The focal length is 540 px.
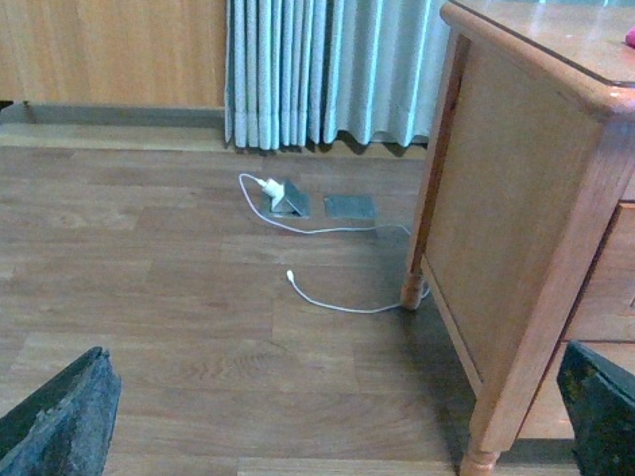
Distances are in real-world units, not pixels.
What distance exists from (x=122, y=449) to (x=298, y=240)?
61.0 centimetres

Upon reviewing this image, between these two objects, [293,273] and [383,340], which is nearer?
[383,340]

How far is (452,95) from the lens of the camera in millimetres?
767

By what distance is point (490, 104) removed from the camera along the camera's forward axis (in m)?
0.64

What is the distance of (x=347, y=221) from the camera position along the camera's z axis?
1.28m

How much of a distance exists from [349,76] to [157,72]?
552 millimetres

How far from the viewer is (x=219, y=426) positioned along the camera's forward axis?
0.74 meters

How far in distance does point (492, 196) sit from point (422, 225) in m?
0.29

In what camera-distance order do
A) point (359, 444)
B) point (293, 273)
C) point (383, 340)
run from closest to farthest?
point (359, 444) → point (383, 340) → point (293, 273)

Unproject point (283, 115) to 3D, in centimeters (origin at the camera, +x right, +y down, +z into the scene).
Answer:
(-9.8, -35.0, 155.5)

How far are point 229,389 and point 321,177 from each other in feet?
2.60

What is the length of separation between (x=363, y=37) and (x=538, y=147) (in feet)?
3.57

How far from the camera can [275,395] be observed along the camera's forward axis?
0.80 metres

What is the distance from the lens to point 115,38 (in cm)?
147.9

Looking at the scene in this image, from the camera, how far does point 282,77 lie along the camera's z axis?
1.50 metres

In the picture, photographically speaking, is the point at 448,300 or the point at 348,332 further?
the point at 348,332

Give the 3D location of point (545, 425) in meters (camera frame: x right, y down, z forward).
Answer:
(0.254, 0.209, 0.608)

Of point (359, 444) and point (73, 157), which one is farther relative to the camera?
point (73, 157)

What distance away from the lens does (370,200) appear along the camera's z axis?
1.39m

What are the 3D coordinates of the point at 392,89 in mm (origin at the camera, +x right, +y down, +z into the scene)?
(217, -431, 1604)

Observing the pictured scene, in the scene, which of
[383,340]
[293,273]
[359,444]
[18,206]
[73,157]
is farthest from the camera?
[73,157]

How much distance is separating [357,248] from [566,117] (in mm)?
734

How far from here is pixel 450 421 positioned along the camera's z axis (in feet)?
2.57
